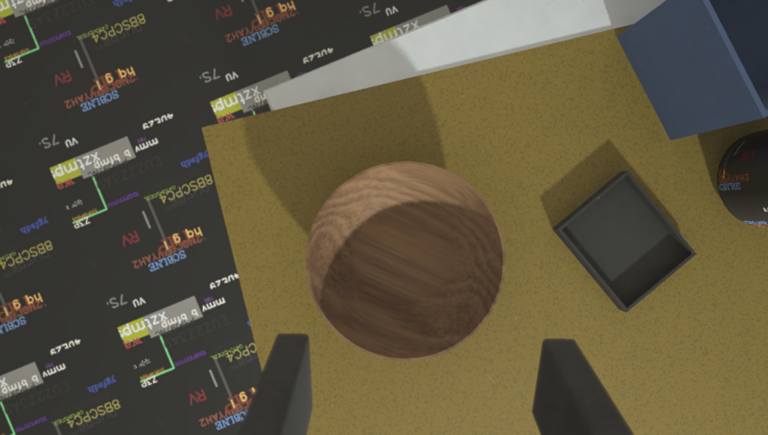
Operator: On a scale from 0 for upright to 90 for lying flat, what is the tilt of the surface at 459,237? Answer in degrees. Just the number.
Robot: 44
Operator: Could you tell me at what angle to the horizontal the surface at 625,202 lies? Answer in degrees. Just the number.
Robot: 0
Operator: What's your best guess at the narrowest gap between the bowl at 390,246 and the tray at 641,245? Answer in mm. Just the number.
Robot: 52
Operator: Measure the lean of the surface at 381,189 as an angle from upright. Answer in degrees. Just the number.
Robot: 39
